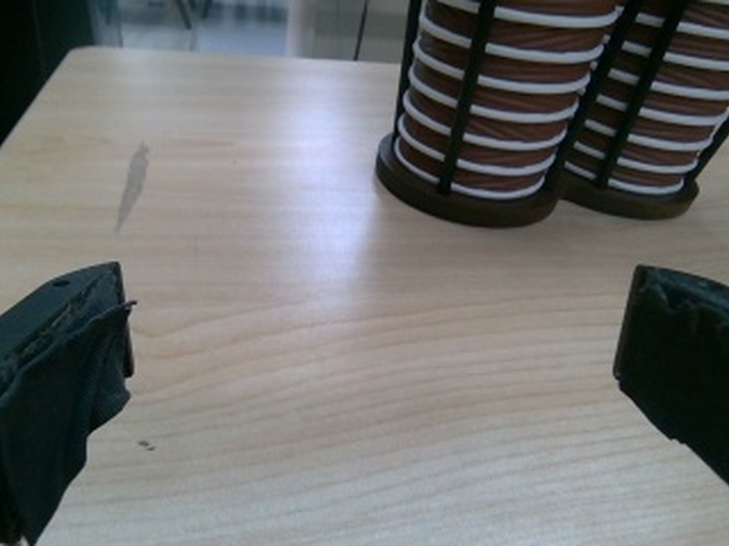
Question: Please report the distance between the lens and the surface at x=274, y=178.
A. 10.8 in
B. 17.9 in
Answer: A.

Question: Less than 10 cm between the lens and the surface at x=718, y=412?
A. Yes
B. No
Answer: A.

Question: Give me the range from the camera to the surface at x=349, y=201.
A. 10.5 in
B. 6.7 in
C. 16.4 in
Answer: A.

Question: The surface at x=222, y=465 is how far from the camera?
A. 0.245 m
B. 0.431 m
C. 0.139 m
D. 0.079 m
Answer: C.

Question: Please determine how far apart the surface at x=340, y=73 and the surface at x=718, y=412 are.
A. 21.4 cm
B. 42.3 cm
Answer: B.

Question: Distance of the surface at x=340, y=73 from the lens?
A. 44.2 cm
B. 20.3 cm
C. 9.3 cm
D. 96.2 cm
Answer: A.

